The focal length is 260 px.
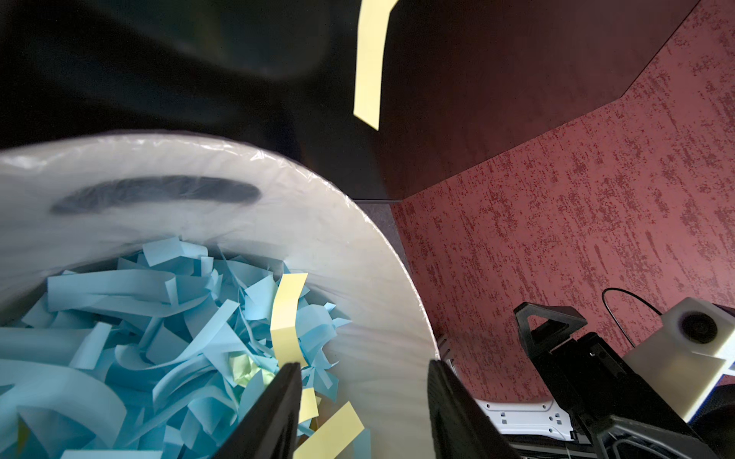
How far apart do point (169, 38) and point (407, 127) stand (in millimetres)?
164

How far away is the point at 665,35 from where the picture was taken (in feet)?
0.692

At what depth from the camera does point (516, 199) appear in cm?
68.3

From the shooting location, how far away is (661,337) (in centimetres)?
22.1

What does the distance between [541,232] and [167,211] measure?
2.483ft

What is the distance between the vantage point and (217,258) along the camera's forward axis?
207 millimetres

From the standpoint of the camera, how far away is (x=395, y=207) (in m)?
0.906

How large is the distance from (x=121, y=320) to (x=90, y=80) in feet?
0.430

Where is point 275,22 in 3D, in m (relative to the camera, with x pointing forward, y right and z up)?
(0.098, -0.034, 0.073)

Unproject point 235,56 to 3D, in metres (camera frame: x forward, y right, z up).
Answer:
(0.107, -0.054, 0.067)

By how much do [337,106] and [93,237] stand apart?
14.4 cm

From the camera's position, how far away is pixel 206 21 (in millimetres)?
91

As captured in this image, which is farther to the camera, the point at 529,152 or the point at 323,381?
the point at 529,152

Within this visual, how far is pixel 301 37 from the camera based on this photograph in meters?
0.108

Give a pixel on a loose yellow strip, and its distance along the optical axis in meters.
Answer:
[287, 313], 0.191 meters

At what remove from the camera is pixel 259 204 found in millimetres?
172

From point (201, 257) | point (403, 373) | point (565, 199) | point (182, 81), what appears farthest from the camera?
point (565, 199)

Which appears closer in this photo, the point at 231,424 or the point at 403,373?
the point at 231,424
